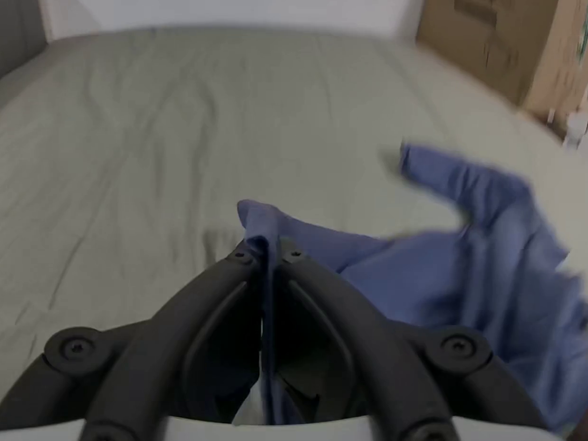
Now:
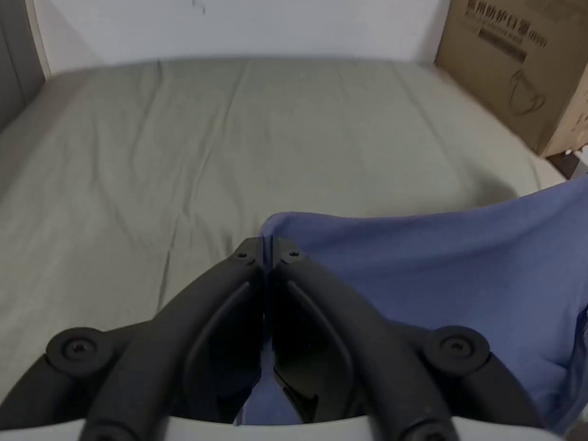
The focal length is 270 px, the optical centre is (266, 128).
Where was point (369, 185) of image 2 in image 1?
[336, 99]
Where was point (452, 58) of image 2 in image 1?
[431, 31]
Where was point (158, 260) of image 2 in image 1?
[126, 140]
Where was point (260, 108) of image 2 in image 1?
[240, 52]
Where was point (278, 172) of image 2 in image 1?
[250, 87]
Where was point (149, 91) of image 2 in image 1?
[141, 44]
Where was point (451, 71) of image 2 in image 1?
[432, 44]
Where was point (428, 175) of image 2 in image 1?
[398, 100]
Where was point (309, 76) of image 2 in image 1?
[289, 36]
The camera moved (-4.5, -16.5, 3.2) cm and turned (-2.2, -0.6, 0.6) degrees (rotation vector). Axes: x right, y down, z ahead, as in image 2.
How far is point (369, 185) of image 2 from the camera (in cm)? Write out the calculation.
Match in image 1: (336, 99)
Lens distortion: too large to triangulate
Estimated depth ≈ 42.6 cm
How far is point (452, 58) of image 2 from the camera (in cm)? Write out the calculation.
Match in image 1: (431, 31)
Lens distortion: too large to triangulate
Estimated depth ≈ 86.5 cm
